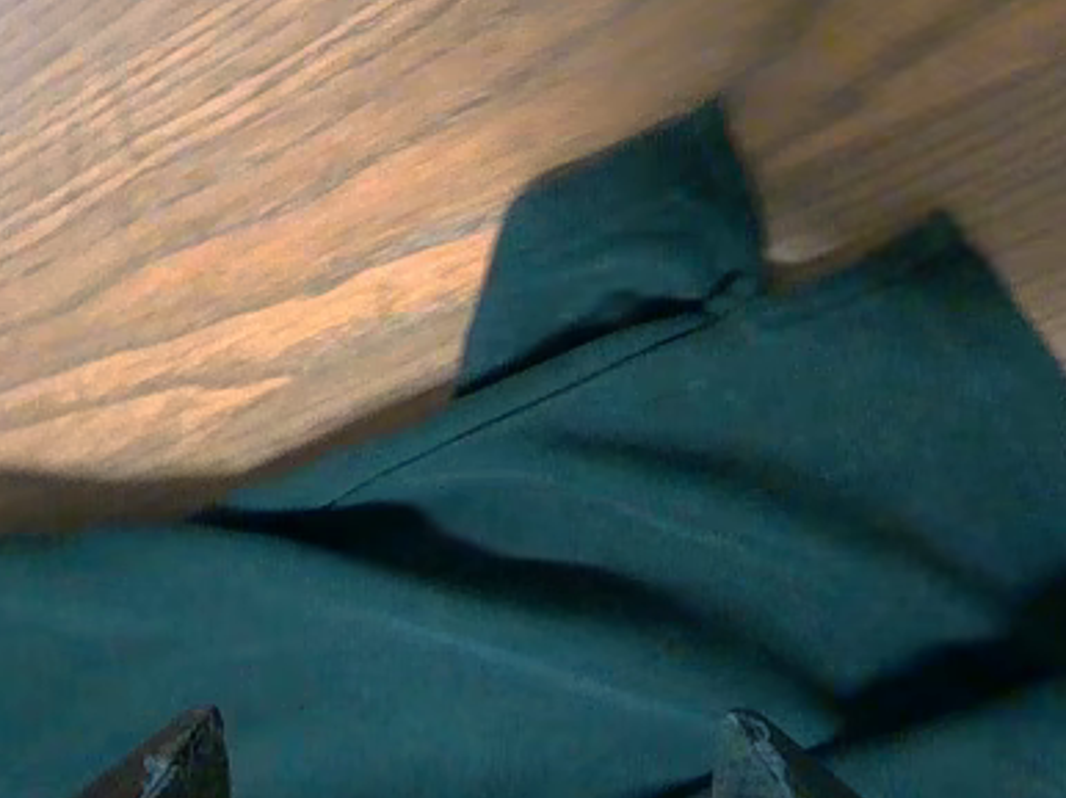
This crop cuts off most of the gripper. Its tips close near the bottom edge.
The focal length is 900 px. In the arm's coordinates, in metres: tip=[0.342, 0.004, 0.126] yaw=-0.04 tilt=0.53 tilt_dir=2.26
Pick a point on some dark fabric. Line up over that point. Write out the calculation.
Dark fabric: at (766, 501)
Spot straight below the gripper: (673, 576)
Error right in the picture: about 0.021 m
Error up in the picture: about 0.019 m
Picture right, in the arm's axes = (cos(yaw), sin(yaw)) = (cos(-0.04), sin(-0.04)) = (0.999, -0.040)
Picture up, in the arm's axes = (-sin(yaw), cos(yaw)) = (0.040, 0.999)
Move = error right * picture right + error up * picture up = 0.021 * (0.999, -0.040) + 0.019 * (0.040, 0.999) = (0.022, 0.018) m
New position = tip + move = (0.342, 0.004) + (0.022, 0.018) = (0.364, 0.022) m
Length of the move = sqrt(0.022^2 + 0.018^2) = 0.028 m
Lined up before moving (within 0.02 m)? 0.028 >= 0.02, so no
